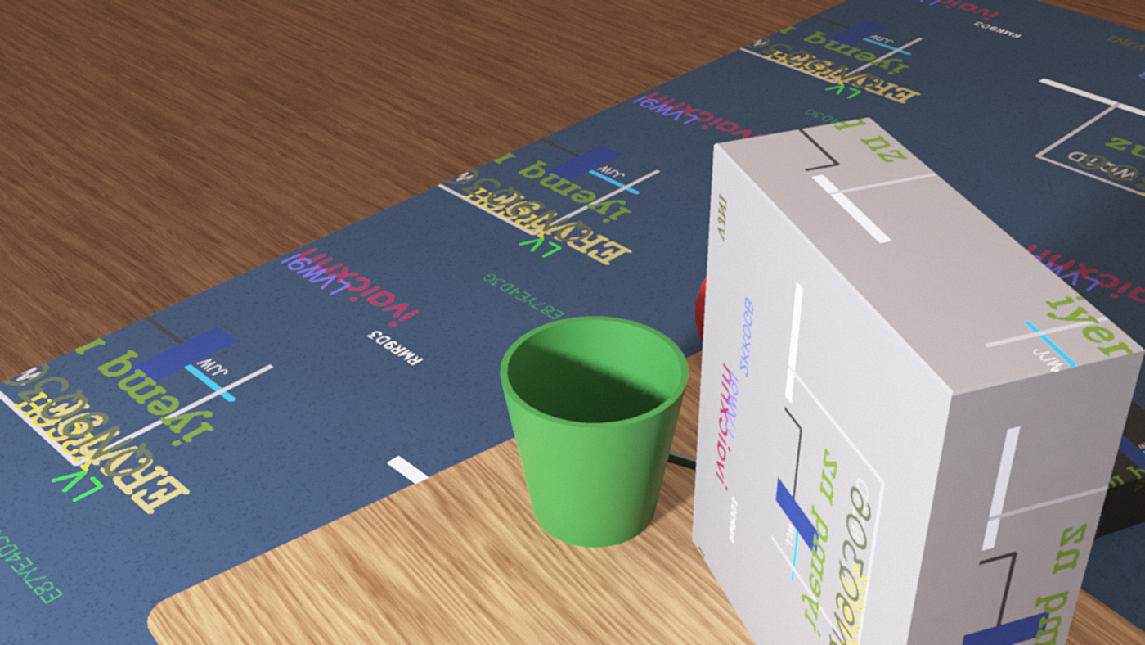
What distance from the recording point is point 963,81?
101.1 cm

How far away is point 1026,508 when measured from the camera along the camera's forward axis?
0.42m

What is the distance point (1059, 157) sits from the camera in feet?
3.00

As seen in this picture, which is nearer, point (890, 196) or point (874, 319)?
point (874, 319)

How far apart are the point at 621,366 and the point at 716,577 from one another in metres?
0.10

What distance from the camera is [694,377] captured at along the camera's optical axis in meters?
0.72

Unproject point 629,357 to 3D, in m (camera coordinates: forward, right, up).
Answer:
(0.630, 0.025, -0.016)

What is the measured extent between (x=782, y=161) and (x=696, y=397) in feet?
0.75

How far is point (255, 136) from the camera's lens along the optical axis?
244.4cm

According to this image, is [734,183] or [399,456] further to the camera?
[399,456]

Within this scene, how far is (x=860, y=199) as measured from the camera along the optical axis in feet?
1.56

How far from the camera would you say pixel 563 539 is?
61.8cm

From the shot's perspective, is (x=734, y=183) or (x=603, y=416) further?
(x=603, y=416)

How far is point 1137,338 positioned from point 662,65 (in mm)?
1998

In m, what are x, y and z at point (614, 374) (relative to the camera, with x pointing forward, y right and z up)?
(0.636, 0.019, -0.023)

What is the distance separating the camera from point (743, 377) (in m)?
0.53

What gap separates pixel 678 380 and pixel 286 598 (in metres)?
0.19
